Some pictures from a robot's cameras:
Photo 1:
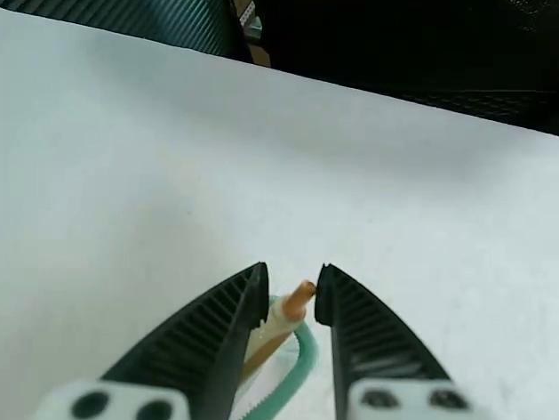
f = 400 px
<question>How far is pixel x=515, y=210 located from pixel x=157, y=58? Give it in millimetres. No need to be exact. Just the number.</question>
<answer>371</answer>
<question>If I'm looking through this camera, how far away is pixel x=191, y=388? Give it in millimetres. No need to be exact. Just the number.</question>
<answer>82</answer>
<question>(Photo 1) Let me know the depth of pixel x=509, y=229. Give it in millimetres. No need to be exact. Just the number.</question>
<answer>339</answer>
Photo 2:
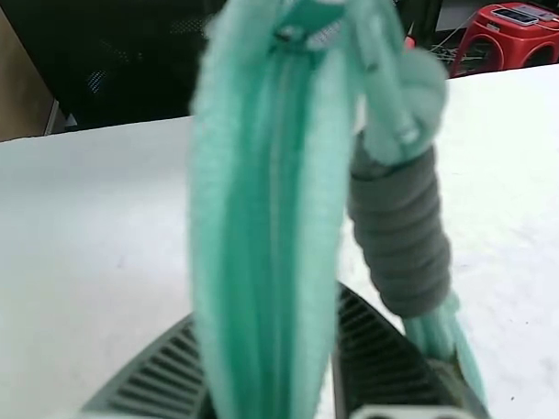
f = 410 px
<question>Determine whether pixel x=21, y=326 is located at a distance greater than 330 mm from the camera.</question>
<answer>Nope.</answer>
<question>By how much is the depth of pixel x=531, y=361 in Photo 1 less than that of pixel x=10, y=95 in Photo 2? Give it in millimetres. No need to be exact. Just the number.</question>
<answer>828</answer>
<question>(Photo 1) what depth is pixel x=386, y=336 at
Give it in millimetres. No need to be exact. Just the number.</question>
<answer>96</answer>
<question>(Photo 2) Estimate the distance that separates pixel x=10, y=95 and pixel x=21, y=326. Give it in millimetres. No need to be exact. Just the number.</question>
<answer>1107</answer>
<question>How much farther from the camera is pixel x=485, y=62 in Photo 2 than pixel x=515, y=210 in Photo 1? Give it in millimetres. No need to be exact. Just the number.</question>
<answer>1105</answer>
